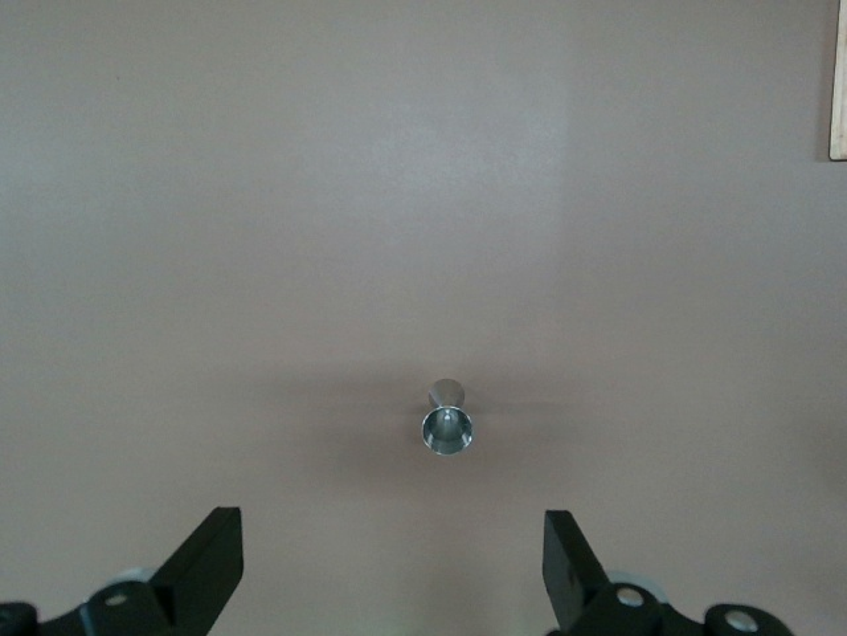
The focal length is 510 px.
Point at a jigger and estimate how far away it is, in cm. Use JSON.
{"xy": [447, 427], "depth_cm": 49.0}
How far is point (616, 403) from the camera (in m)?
0.591
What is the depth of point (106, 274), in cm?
57.0
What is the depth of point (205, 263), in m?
0.567
